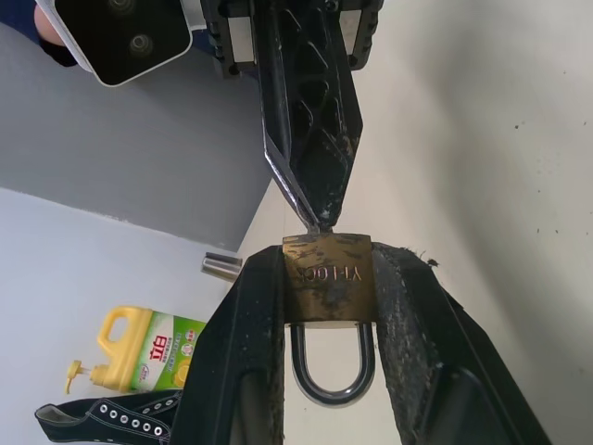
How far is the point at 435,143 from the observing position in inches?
9.06

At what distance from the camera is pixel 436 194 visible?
0.214 m

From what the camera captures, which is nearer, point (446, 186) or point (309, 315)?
point (309, 315)

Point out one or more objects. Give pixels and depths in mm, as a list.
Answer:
- brass padlock (328,279): 97 mm

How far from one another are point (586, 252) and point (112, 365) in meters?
0.745

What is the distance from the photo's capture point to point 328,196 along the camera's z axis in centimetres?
10.2

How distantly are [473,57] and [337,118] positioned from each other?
0.157 m

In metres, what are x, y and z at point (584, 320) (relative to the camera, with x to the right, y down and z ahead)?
(0.097, 0.033, 0.120)

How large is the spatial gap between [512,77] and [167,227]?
3.093 feet

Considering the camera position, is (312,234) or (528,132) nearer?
(312,234)

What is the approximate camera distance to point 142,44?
14.0cm

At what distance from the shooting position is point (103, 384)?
0.659 m

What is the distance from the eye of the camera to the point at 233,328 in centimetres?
6.7

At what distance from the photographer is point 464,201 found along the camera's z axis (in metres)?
0.190

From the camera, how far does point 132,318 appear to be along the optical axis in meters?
0.727

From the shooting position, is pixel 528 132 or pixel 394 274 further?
pixel 528 132

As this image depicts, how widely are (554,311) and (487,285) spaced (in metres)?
0.032

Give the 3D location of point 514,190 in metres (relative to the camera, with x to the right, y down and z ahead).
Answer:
(0.098, -0.015, 0.161)
